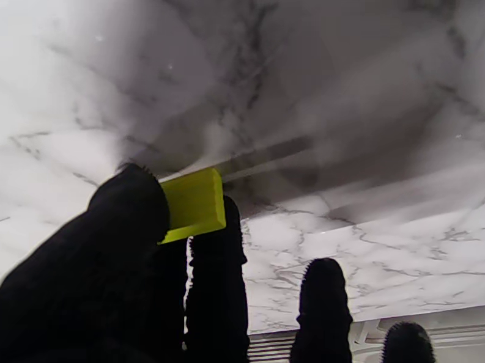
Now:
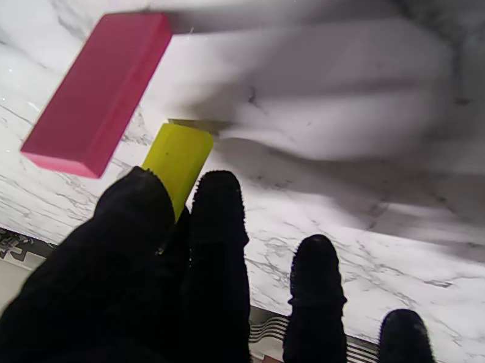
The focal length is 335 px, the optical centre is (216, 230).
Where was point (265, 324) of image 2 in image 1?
hidden
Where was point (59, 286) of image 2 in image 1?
on the gripper
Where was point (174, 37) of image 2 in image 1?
out of view
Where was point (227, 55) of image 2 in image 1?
out of view
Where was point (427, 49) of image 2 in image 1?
out of view
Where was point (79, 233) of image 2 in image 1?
on the gripper
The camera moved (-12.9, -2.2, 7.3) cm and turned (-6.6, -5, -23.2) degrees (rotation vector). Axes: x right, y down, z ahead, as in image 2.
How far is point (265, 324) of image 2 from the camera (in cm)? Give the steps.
Same point in image 1: hidden, so can't triangulate
Depth by eye ≈ 50.8 cm
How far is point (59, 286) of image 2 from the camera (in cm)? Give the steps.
Same point in image 1: it moves with the camera, so can't triangulate
Depth by eye ≈ 6.3 cm
